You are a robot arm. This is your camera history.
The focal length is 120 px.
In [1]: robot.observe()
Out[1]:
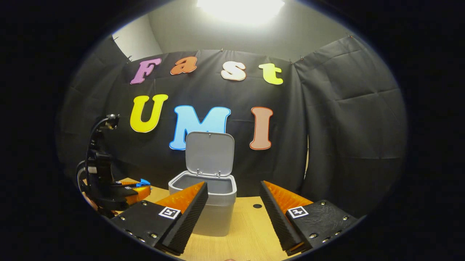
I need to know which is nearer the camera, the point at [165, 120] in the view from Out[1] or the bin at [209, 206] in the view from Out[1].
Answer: Of the bin at [209, 206] in the view from Out[1] and the point at [165, 120] in the view from Out[1], the one nearer the lens is the bin at [209, 206] in the view from Out[1].
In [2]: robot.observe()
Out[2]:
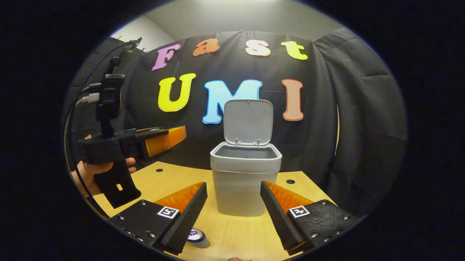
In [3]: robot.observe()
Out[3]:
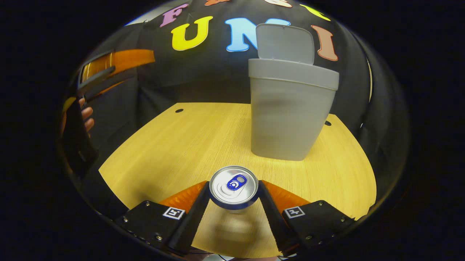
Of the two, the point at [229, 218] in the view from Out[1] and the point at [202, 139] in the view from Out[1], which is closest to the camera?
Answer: Between the point at [229, 218] in the view from Out[1] and the point at [202, 139] in the view from Out[1], the one that comes first in depth is the point at [229, 218] in the view from Out[1].
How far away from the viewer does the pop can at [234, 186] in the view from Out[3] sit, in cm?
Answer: Measured from the camera, the pop can at [234, 186] in the view from Out[3] is 12.3 cm away.
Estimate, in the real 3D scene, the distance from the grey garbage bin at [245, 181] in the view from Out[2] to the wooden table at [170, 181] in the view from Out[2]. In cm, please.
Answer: A straight line from the grey garbage bin at [245, 181] in the view from Out[2] to the wooden table at [170, 181] in the view from Out[2] would be 44.5 cm long.
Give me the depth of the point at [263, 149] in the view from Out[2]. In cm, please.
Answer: From where the picture was taken, the point at [263, 149] in the view from Out[2] is about 44.7 cm away.
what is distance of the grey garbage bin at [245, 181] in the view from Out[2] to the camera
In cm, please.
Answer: In camera coordinates, the grey garbage bin at [245, 181] in the view from Out[2] has a depth of 26.2 cm.
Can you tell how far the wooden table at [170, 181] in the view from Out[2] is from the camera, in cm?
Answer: The image puts the wooden table at [170, 181] in the view from Out[2] at a depth of 48.7 cm.
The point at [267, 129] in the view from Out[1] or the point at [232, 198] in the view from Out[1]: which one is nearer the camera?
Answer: For the point at [267, 129] in the view from Out[1] versus the point at [232, 198] in the view from Out[1], closer to the camera is the point at [232, 198] in the view from Out[1].
